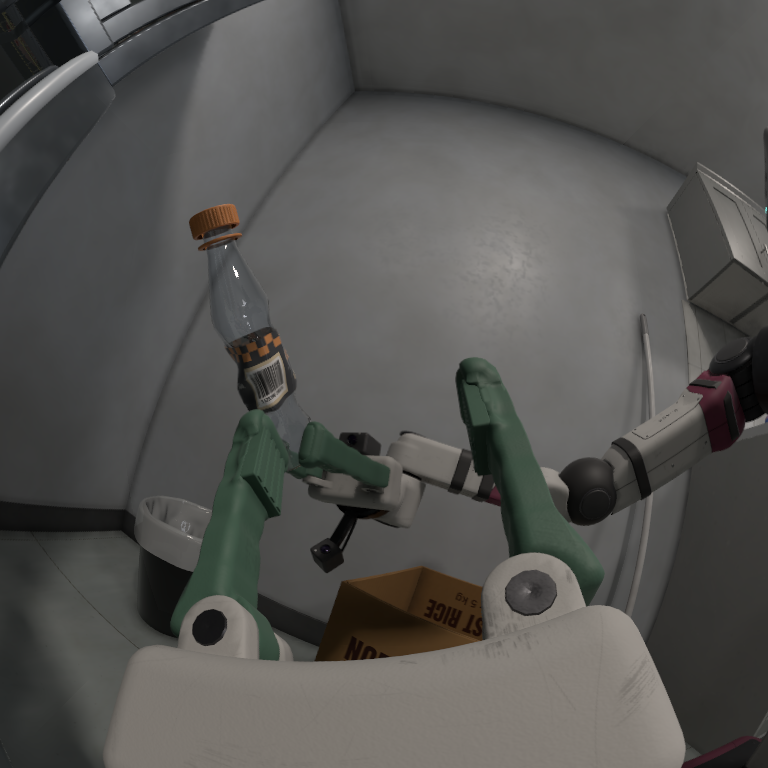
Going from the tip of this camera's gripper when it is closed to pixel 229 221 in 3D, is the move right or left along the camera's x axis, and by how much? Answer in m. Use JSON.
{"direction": "left", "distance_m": 0.084}

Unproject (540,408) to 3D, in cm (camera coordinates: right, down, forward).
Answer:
(46.4, 7.3, 91.6)

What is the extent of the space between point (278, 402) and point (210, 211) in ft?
0.409

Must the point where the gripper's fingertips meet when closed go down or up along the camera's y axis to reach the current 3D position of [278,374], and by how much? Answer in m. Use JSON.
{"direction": "up", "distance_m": 0.019}

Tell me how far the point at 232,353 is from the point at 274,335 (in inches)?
1.15

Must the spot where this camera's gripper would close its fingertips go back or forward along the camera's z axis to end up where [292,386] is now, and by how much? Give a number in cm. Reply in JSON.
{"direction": "forward", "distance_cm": 8.4}

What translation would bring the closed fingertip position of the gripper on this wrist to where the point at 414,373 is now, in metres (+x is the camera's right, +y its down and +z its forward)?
(0.097, -0.044, 0.849)

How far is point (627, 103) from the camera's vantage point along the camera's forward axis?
1036 mm

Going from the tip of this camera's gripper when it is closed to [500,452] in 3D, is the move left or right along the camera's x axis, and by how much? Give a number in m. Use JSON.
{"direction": "right", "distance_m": 0.039}

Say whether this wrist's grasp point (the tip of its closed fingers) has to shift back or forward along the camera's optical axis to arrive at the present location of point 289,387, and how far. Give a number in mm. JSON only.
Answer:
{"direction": "forward", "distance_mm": 81}

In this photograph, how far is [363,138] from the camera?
4.531 feet

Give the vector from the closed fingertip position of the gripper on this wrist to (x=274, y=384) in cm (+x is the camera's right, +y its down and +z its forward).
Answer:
(-6.1, -1.3, 6.5)

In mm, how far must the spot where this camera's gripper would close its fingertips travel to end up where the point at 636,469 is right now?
350

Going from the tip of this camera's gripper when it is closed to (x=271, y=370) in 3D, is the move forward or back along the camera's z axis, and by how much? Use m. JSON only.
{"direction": "forward", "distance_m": 0.060}

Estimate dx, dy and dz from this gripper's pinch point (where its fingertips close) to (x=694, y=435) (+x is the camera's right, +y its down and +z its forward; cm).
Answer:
(37.8, 4.8, 13.8)

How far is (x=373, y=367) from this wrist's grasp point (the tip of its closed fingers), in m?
0.868

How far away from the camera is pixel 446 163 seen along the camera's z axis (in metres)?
1.266

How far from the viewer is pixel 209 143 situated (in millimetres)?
855

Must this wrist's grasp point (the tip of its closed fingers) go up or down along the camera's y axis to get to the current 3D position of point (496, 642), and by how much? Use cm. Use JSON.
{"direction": "down", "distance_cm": 2.1}
